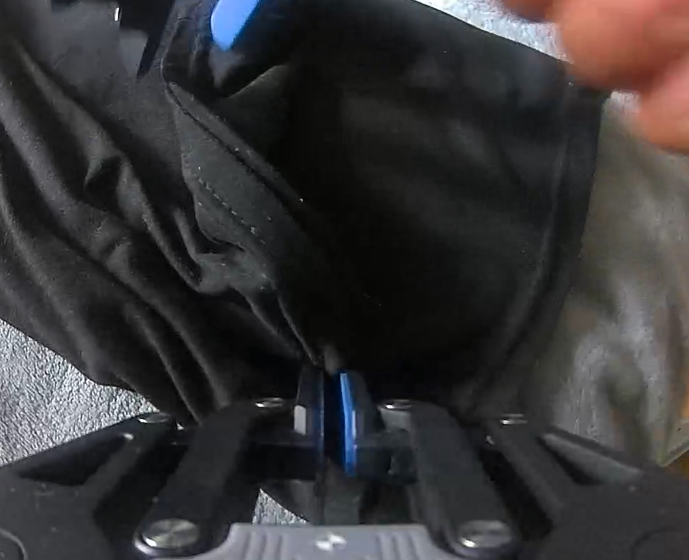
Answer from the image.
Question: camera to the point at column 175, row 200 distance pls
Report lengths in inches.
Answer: 6.7

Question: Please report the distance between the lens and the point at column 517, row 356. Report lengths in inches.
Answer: 6.6

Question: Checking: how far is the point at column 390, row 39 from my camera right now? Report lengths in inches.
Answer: 7.3

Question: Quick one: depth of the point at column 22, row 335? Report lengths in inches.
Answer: 6.4

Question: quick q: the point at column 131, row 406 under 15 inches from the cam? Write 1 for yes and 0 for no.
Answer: 1

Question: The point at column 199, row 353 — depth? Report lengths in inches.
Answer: 6.0

